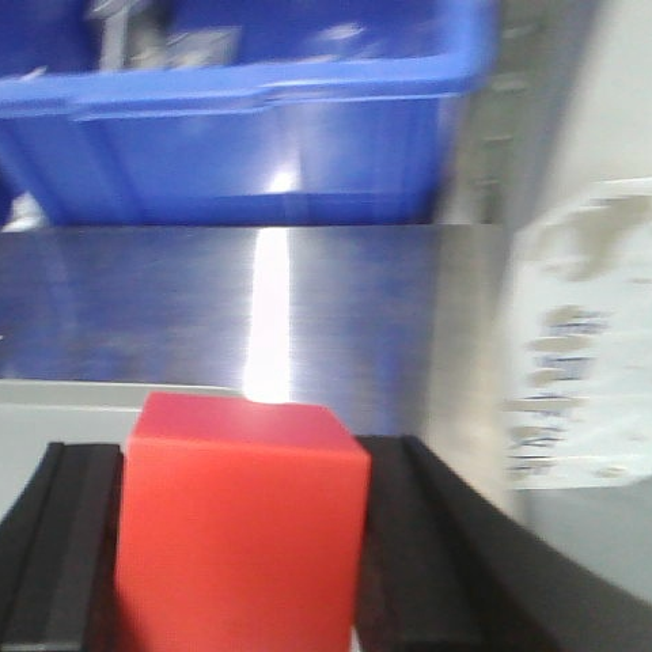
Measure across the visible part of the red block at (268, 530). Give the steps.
Real span ~ 3.4 cm
Opposite edges: (120, 519), (363, 538)
Span in pixels = sqrt((363 - 120)**2 + (538 - 519)**2) = 244 px
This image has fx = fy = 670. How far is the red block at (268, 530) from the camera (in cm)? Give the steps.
Distance = focal length * real span / span in pixels = 670 * 3.4 / 244 = 9.3 cm
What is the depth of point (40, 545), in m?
0.09
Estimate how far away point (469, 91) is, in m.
0.37
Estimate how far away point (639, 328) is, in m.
0.85
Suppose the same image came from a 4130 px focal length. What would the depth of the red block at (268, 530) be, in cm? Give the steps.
Distance = focal length * real span / span in pixels = 4130 * 3.4 / 244 = 57.5 cm
